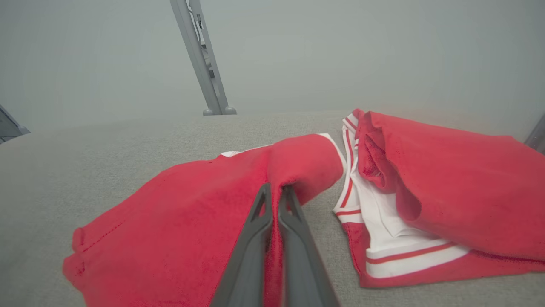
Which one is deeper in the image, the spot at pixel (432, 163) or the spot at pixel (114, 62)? Farther: the spot at pixel (114, 62)
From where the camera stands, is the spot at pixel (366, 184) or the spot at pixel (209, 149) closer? The spot at pixel (366, 184) is in front.
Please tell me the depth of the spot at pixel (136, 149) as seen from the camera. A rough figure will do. Estimated at 326 millimetres.
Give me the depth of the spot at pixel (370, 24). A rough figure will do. Estimated at 487 millimetres.
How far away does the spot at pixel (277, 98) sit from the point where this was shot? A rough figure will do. Around 658 millimetres.
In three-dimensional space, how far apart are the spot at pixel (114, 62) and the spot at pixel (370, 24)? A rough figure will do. ~748 millimetres
